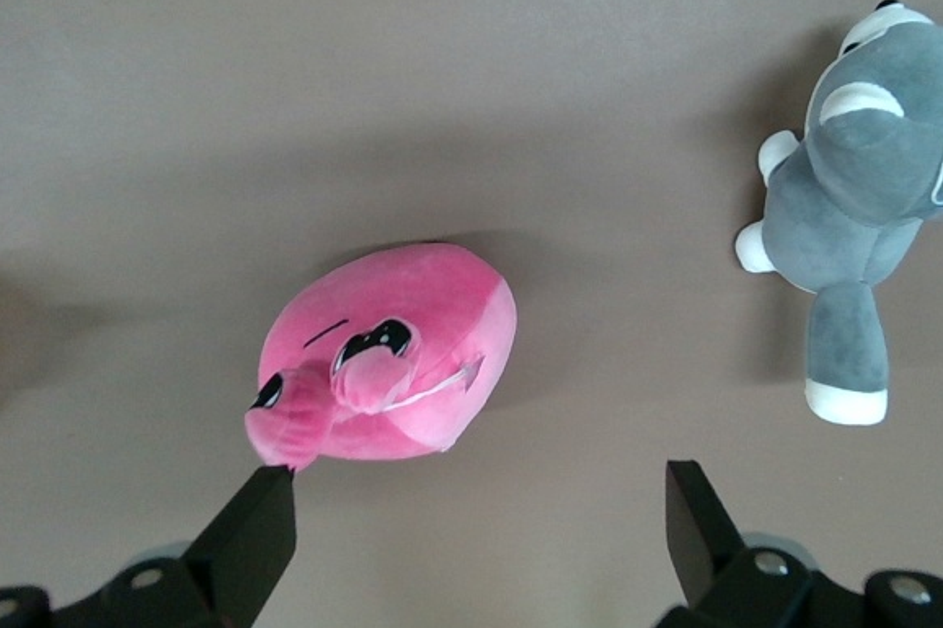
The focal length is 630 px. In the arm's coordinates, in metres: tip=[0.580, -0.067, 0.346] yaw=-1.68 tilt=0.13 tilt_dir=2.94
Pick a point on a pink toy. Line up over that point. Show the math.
Pink toy: pixel (389, 356)
Spot straight below the gripper: (509, 212)
Offset right in the picture: about -0.059 m
Offset up in the picture: about -0.039 m
Picture right, in the arm's axes = (cos(yaw), sin(yaw)) = (cos(-1.68), sin(-1.68)) = (-0.109, -0.994)
Picture up, in the arm's axes = (-sin(yaw), cos(yaw)) = (0.994, -0.109)
Move = offset right * picture right + offset up * picture up = -0.059 * (-0.109, -0.994) + (-0.039) * (0.994, -0.109) = (-0.032, 0.063) m
Target = tip + move = (0.580, -0.067) + (-0.032, 0.063) = (0.548, -0.004) m
Length of the move = sqrt((-0.032)^2 + 0.063^2) = 0.071 m
Lined up before moving (within 0.02 m)? 0.071 >= 0.02, so no
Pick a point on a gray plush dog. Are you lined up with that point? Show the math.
Gray plush dog: pixel (886, 178)
Spot straight below the gripper: (509, 212)
Offset right in the picture: about 0.217 m
Offset up in the picture: about 0.046 m
Picture right, in the arm's axes = (cos(yaw), sin(yaw)) = (cos(-1.68), sin(-1.68)) = (-0.109, -0.994)
Picture up, in the arm's axes = (-sin(yaw), cos(yaw)) = (0.994, -0.109)
Move = offset right * picture right + offset up * picture up = 0.217 * (-0.109, -0.994) + 0.046 * (0.994, -0.109) = (0.022, -0.221) m
Target = tip + move = (0.580, -0.067) + (0.022, -0.221) = (0.602, -0.288) m
Length of the move = sqrt(0.022^2 + (-0.221)^2) = 0.222 m
Lined up (within 0.02 m)? 0.222 >= 0.02, so no
